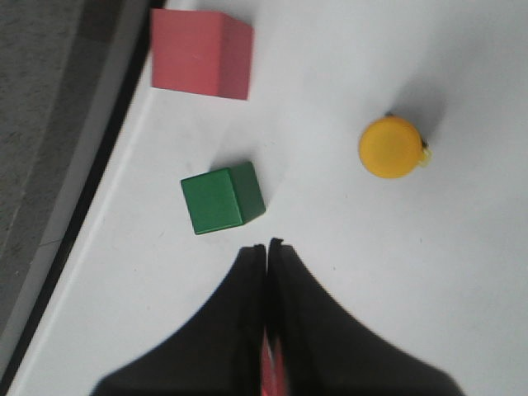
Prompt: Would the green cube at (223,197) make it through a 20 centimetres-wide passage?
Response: yes

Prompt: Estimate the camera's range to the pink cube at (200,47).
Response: ~30.3 centimetres

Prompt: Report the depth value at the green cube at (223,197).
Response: ~32.6 centimetres

